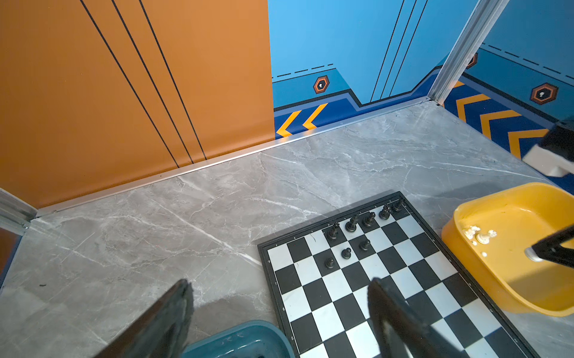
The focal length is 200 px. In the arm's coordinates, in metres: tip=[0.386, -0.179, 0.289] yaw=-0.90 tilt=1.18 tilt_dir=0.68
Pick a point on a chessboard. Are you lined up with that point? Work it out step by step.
Chessboard: at (323, 261)
Spot straight below the gripper: (280, 335)
Error right in the image ≈ 0.076 m
Error up in the image ≈ 0.098 m
Image right, in the arm's axes = (cos(yaw), sin(yaw)) = (cos(-0.90), sin(-0.90)) = (0.622, -0.783)
Image up, in the arm's axes = (-sin(yaw), cos(yaw)) = (0.783, 0.622)
Move = error right × image right + error up × image up = 0.076 × (0.622, -0.783) + 0.098 × (0.783, 0.622) = (0.124, 0.001) m
Target = tip + move = (0.386, -0.179) + (0.124, 0.001) = (0.510, -0.178) m
Distance to move = √(0.124² + 0.001²) = 0.124 m
Lined up (within 0.02 m)? 0.124 ≥ 0.02, so no
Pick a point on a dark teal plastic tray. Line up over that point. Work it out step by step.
Dark teal plastic tray: at (254, 339)
Spot straight below the gripper: (280, 335)
Error right in the image ≈ -0.038 m
Error up in the image ≈ 0.000 m
Image right, in the arm's axes = (cos(yaw), sin(yaw)) = (cos(-0.90), sin(-0.90)) = (0.622, -0.783)
Image up, in the arm's axes = (-sin(yaw), cos(yaw)) = (0.783, 0.622)
Move = error right × image right + error up × image up = -0.038 × (0.622, -0.783) + 0.000 × (0.783, 0.622) = (-0.024, 0.030) m
Target = tip + move = (0.386, -0.179) + (-0.024, 0.030) = (0.362, -0.149) m
Distance to move = √((-0.024)² + 0.030²) = 0.038 m
Already lined up (within 0.02 m)? 0.038 ≥ 0.02, so no
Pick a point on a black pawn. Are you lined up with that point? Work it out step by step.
Black pawn: at (351, 225)
Spot straight below the gripper: (280, 335)
Error right in the image ≈ 0.133 m
Error up in the image ≈ 0.153 m
Image right, in the arm's axes = (cos(yaw), sin(yaw)) = (cos(-0.90), sin(-0.90)) = (0.622, -0.783)
Image up, in the arm's axes = (-sin(yaw), cos(yaw)) = (0.783, 0.622)
Move = error right × image right + error up × image up = 0.133 × (0.622, -0.783) + 0.153 × (0.783, 0.622) = (0.203, -0.009) m
Target = tip + move = (0.386, -0.179) + (0.203, -0.009) = (0.589, -0.188) m
Distance to move = √(0.203² + (-0.009)²) = 0.203 m
Lined up (within 0.02 m)? 0.203 ≥ 0.02, so no
